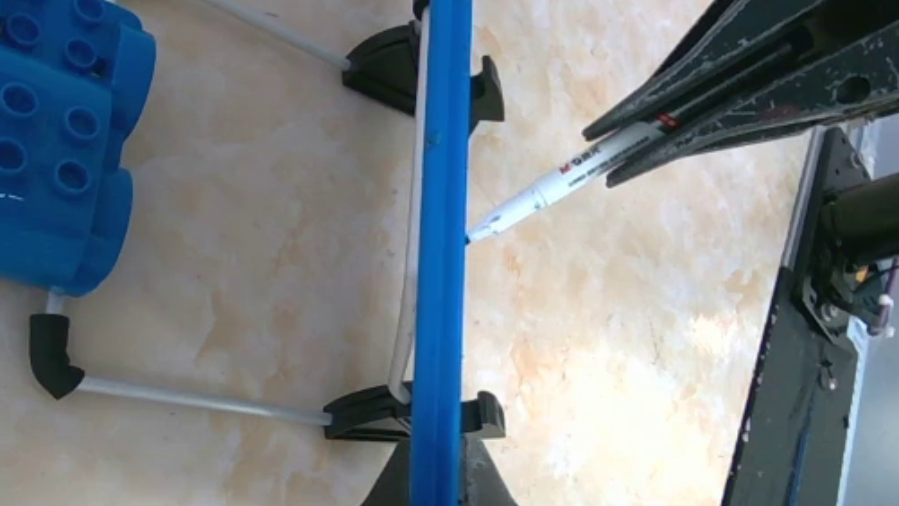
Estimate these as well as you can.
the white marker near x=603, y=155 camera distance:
0.26 meters
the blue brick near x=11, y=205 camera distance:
0.20 meters
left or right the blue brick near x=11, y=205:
left
